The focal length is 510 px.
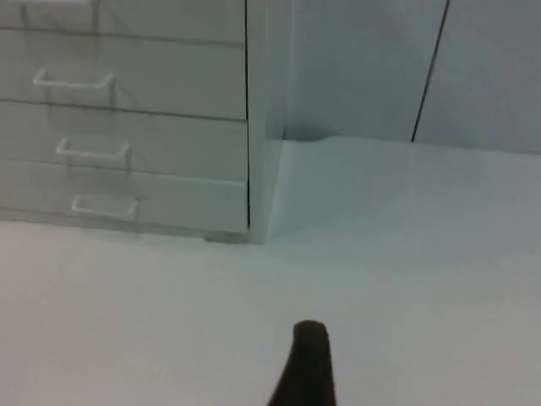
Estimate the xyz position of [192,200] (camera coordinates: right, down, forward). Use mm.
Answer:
(-87, -20, 577)

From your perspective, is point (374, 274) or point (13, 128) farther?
point (374, 274)

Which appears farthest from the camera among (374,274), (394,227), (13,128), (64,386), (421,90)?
(421,90)

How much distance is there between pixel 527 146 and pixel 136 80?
1.897ft

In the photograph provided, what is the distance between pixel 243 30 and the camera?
0.437 metres

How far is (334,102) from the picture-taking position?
2.485ft

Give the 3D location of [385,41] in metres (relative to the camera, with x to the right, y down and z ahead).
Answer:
(0.154, -0.234, 0.687)

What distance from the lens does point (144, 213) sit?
0.601 meters

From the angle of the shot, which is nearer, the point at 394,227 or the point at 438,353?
the point at 438,353

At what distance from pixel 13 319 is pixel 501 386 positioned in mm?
484

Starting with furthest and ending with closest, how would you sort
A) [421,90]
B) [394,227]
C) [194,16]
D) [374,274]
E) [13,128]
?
[421,90], [394,227], [374,274], [13,128], [194,16]

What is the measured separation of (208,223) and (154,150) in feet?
0.370

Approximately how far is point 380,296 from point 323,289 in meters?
0.062

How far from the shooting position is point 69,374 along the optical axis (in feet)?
1.602

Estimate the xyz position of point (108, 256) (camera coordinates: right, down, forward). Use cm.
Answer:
(-18.5, 4.5, 59.6)

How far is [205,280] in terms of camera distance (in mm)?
573

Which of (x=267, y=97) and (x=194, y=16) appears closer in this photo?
(x=194, y=16)

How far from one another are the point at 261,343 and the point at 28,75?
1.111ft

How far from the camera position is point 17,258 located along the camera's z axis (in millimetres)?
592

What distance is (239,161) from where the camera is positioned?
53.2cm

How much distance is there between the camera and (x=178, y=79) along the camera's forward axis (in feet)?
1.558

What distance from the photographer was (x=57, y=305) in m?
0.544

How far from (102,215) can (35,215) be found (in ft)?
0.303
